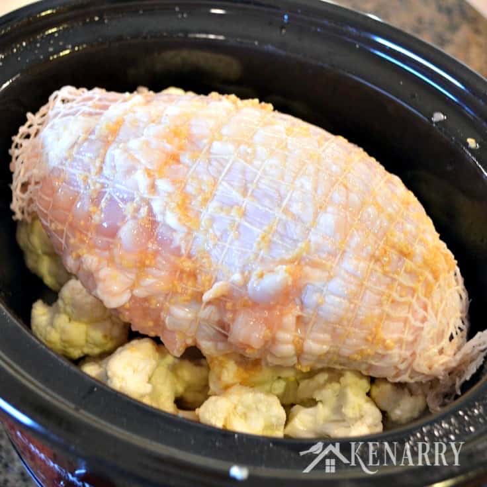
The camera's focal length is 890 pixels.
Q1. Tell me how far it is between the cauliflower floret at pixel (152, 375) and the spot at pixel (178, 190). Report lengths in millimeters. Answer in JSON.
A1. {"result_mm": 91}

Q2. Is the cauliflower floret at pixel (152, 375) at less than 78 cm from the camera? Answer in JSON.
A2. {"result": true}

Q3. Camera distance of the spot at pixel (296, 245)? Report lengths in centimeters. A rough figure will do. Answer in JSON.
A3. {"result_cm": 40}

